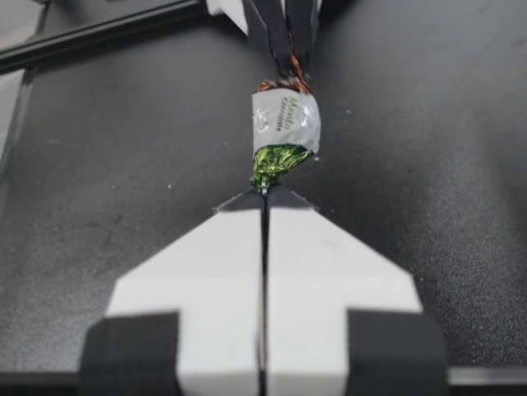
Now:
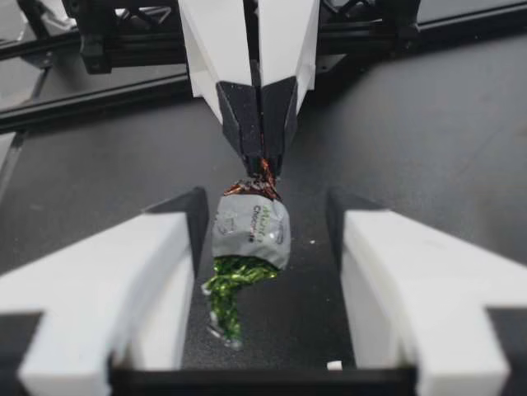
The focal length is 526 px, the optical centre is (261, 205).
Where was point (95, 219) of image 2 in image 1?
[111, 149]
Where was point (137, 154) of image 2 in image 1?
[144, 85]
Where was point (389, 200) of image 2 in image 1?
[388, 115]
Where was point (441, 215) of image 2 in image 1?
[438, 128]
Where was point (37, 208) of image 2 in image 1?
[54, 142]
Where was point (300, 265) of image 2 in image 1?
[305, 181]
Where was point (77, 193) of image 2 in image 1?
[91, 126]
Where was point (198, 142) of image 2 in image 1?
[203, 69]
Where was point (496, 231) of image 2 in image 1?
[490, 140]
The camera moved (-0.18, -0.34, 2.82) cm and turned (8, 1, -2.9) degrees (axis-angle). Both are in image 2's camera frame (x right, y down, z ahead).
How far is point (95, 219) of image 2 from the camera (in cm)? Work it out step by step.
Match in image 1: (111, 149)
Lens distortion: small
With the camera's turn undone = (111, 149) rotated by (-8, -1, 2.9) degrees = (103, 215)
Disparity in x = 103 - 95 = 8 px, too small to triangulate
Depth by eye: about 48.7 cm
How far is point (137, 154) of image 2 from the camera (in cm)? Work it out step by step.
Match in image 1: (144, 85)
Lens distortion: small
With the camera's turn undone = (144, 85) rotated by (-8, -1, 2.9) degrees = (141, 154)
Disparity in x = 141 - 137 = 4 px, too small to triangulate
Depth by eye: about 53.8 cm
